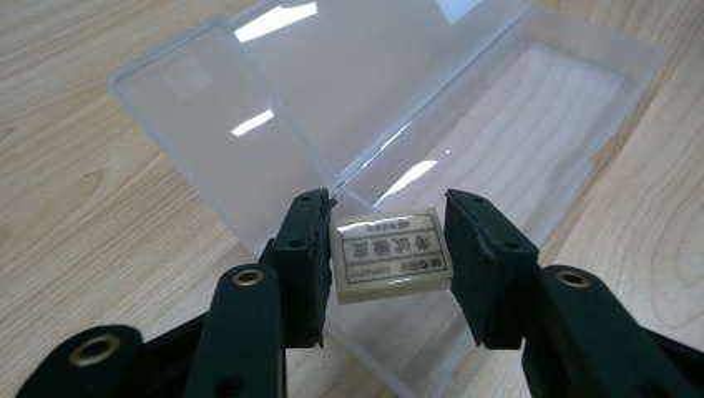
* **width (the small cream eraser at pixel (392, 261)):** 2.9cm
